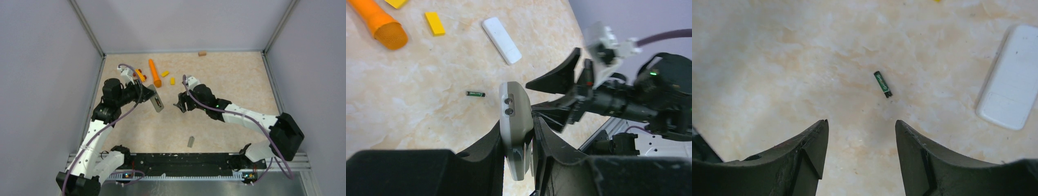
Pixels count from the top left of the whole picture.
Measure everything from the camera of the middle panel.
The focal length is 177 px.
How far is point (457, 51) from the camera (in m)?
0.41
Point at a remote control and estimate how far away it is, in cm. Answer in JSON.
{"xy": [502, 40], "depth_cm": 47.2}
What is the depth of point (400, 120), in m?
0.31
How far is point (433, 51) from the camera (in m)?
0.37
